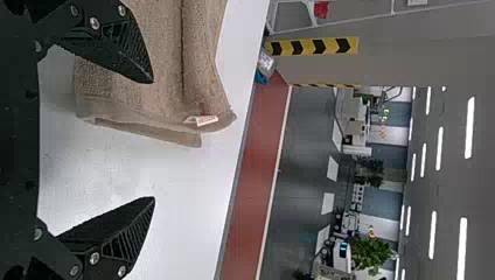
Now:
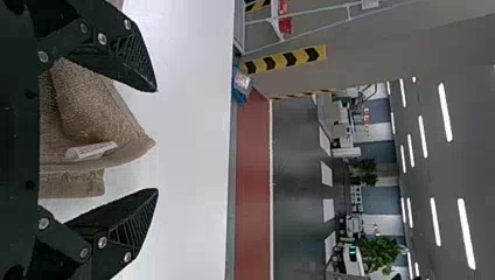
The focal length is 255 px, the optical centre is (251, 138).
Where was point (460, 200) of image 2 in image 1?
[463, 219]
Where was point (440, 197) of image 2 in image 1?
[443, 212]
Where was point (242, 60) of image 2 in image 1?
[268, 39]
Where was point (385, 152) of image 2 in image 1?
[396, 157]
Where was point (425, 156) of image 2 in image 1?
[437, 169]
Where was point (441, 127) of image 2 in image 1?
[462, 143]
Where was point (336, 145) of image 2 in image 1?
[348, 141]
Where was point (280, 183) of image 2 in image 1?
[285, 170]
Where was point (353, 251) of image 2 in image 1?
[343, 247]
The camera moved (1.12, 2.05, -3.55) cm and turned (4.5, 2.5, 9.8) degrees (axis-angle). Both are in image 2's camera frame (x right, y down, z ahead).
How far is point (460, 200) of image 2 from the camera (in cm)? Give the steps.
Match in image 1: (463, 219)
Lens distortion: small
Without the rotation = (463, 219) rotated by (-4.5, -2.5, -9.8) degrees = (461, 202)
Disparity in y = 202 - 200 = 2 px, too small to triangulate
Depth: about 489.8 cm
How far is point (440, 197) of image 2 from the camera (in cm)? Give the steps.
Match in image 1: (443, 212)
Lens distortion: small
Without the rotation = (443, 212) rotated by (-4.5, -2.5, -9.8) degrees = (441, 199)
Disparity in y = 199 - 197 = 2 px, too small to triangulate
Depth: about 628.1 cm
